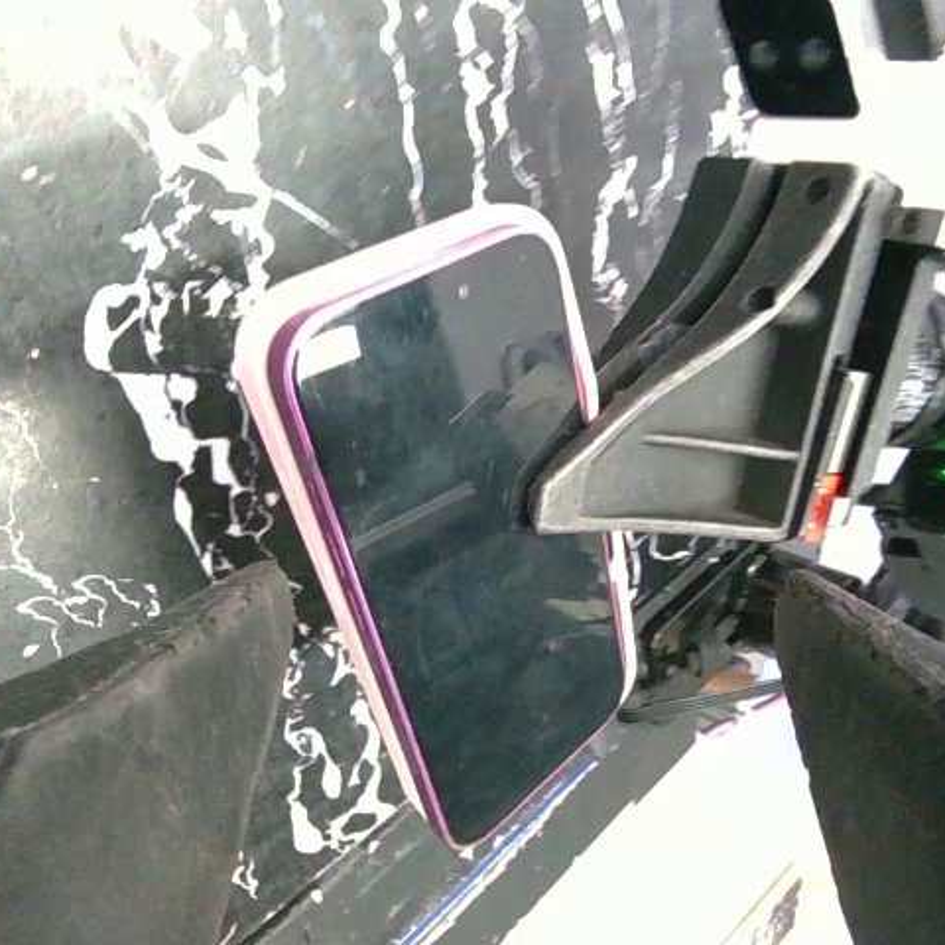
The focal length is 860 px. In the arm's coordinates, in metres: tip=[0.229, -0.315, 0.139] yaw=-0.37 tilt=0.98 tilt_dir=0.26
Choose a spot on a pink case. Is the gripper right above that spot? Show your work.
Pink case: at (280, 443)
Where the gripper would land: (375, 520)
Gap right in the image ≈ -0.016 m
Gap up in the image ≈ 0.019 m
Image right, in the arm's axes = (cos(yaw), sin(yaw)) = (cos(-0.37), sin(-0.37)) = (0.932, -0.362)
Image up, in the arm's axes = (-sin(yaw), cos(yaw)) = (0.362, 0.932)
Move = gap right × image right + gap up × image up = -0.016 × (0.932, -0.362) + 0.019 × (0.362, 0.932) = (-0.008, 0.024) m
Target = tip + move = (0.229, -0.315) + (-0.008, 0.024) = (0.221, -0.291) m
Length of the move = √((-0.008)² + 0.024²) = 0.025 m
Lined up (within 0.02 m)? 0.025 ≥ 0.02, so no
